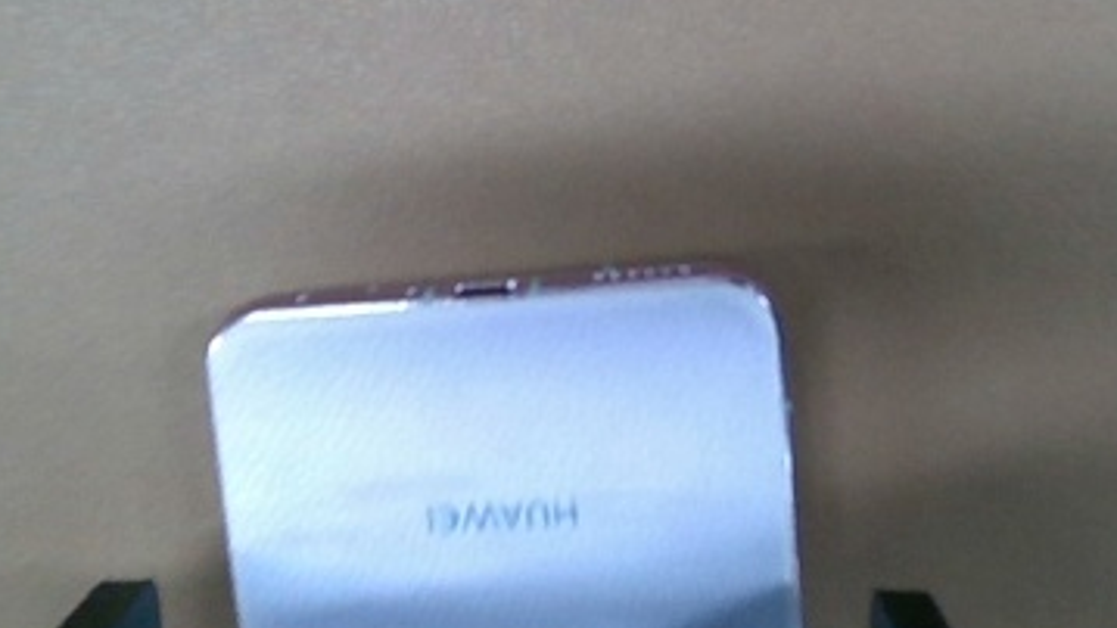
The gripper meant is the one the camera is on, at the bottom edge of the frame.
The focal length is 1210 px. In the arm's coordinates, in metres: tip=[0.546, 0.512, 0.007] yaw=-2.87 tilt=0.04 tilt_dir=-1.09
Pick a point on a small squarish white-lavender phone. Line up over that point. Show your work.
Small squarish white-lavender phone: pixel (511, 598)
Where the gripper would land: (526, 619)
Gap right in the picture ≈ -0.001 m
Gap up in the picture ≈ 0.007 m
Picture right, in the arm's axes = (cos(yaw), sin(yaw)) = (cos(-2.87), sin(-2.87)) = (-0.963, -0.268)
Picture up, in the arm's axes = (-sin(yaw), cos(yaw)) = (0.268, -0.963)
Move = gap right × picture right + gap up × picture up = -0.001 × (-0.963, -0.268) + 0.007 × (0.268, -0.963) = (0.003, -0.006) m
Goal = tip + move = (0.546, 0.512) + (0.003, -0.006) = (0.549, 0.506) m
Distance to move = √(0.003² + (-0.006)²) = 0.007 m
Lined up already (within 0.02 m)? 0.007 < 0.02, so yes
